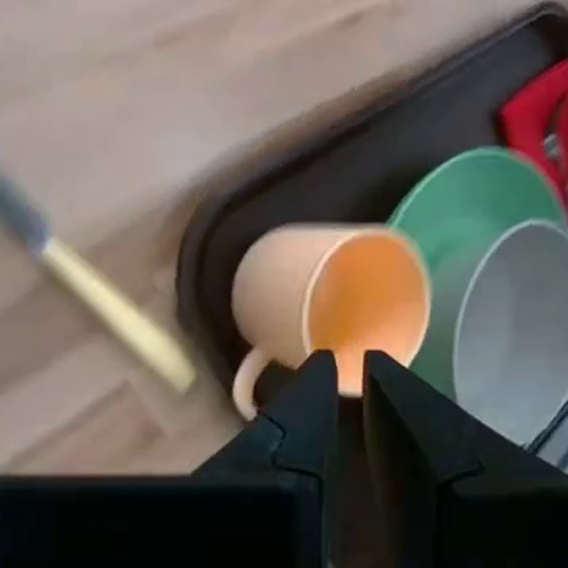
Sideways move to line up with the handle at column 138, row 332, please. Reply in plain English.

4.0 inches to the left, roughly.

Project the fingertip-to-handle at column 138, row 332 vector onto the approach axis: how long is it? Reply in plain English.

About 6.1 inches along the axis.

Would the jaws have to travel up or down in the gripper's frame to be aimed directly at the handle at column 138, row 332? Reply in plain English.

Move the gripper down.

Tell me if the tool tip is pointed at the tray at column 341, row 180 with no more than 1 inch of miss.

yes

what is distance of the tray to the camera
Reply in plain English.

Somewhere near 13.9 inches.

